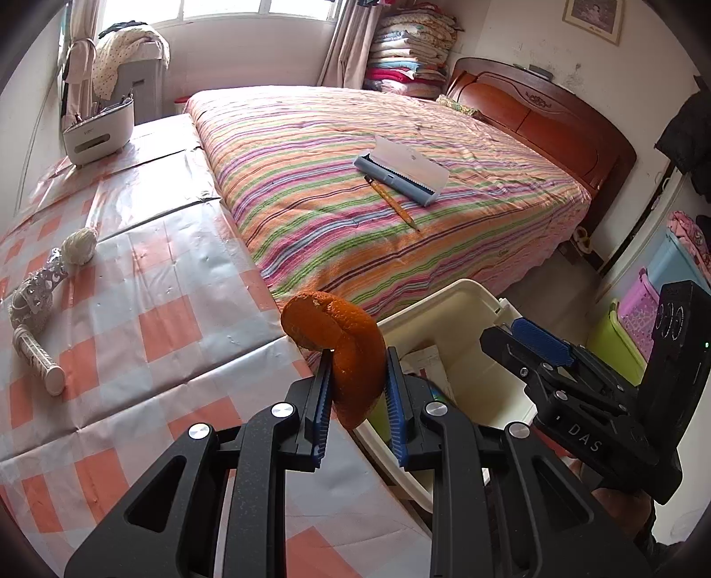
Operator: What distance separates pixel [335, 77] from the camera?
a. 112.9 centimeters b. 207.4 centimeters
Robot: b
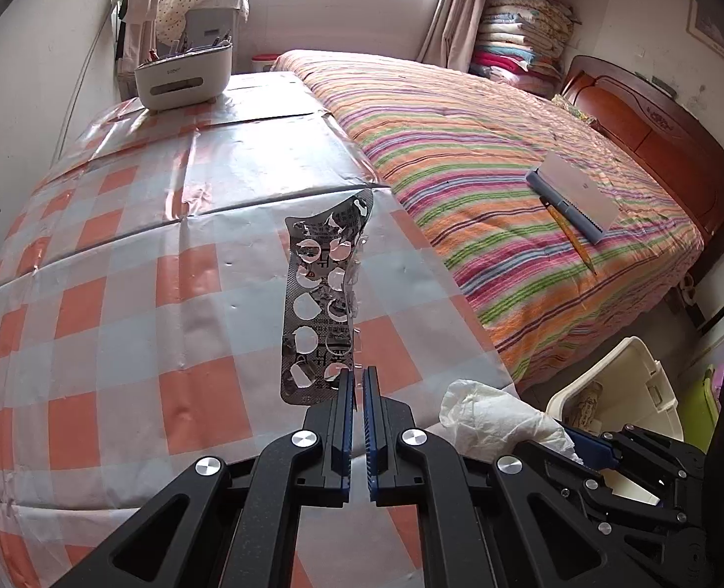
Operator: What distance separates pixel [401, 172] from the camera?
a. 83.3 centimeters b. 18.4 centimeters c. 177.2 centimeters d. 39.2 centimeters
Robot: d
